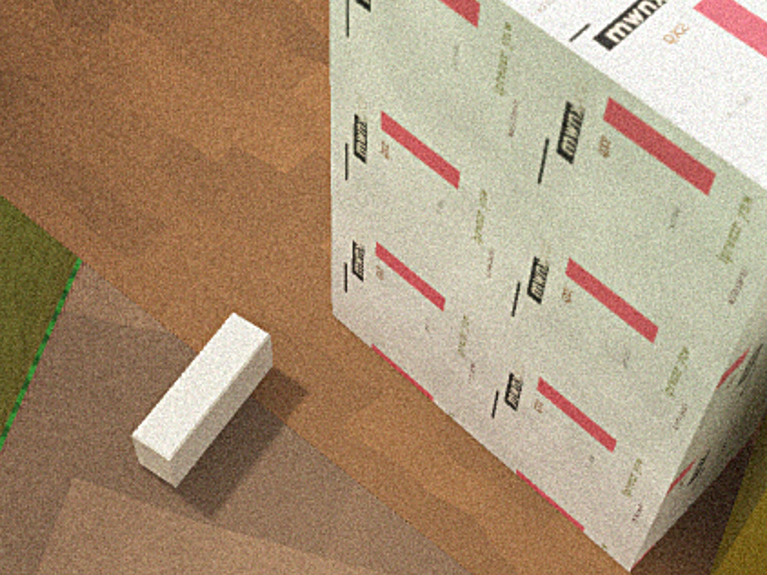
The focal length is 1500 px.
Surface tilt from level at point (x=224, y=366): 0°
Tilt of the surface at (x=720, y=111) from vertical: 90°
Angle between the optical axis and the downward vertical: 31°
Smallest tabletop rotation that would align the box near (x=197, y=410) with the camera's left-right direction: 57°
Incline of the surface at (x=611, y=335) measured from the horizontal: 90°
